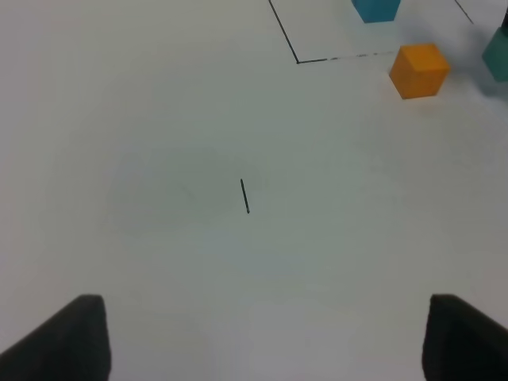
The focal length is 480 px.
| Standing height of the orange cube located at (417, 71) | 3.7 cm. |
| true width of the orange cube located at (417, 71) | 6.3 cm. |
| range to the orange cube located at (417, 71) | 49.4 cm. |
